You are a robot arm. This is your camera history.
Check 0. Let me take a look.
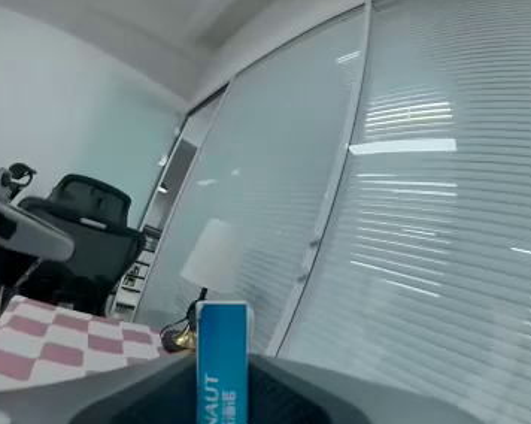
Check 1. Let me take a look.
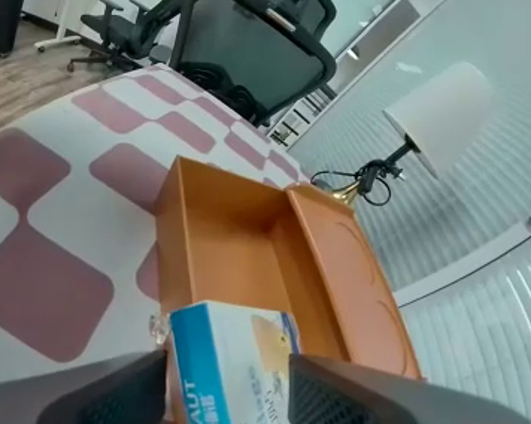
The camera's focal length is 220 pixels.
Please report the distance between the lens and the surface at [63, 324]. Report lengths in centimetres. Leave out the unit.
9
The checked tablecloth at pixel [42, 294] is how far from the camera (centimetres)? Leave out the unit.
9
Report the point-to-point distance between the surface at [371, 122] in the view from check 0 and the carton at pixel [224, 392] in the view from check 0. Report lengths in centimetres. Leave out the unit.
73
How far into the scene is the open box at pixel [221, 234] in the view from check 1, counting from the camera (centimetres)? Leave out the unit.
22
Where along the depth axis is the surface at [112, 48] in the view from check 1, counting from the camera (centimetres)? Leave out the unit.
162
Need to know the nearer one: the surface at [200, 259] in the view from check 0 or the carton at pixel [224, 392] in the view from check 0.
carton at pixel [224, 392] in the view from check 0
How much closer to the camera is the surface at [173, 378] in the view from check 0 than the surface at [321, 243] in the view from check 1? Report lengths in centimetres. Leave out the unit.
15
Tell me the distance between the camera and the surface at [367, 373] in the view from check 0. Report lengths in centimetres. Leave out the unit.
37
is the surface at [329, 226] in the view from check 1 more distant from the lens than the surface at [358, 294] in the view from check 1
Yes.
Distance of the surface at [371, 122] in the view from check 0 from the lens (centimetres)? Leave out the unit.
64
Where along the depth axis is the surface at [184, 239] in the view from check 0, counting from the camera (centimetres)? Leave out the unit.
114
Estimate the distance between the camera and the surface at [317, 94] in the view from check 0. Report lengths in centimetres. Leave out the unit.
87
